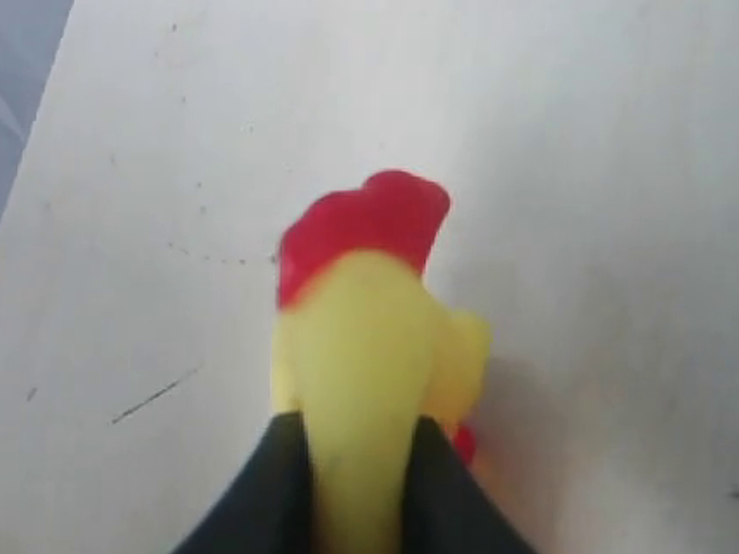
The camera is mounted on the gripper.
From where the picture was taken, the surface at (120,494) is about 0.219 m away.
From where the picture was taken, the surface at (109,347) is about 0.245 m away.
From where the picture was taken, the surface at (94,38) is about 0.323 m away.
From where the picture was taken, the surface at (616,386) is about 0.138 m away.
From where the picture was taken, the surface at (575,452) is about 0.140 m away.
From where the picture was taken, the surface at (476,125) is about 0.176 m away.
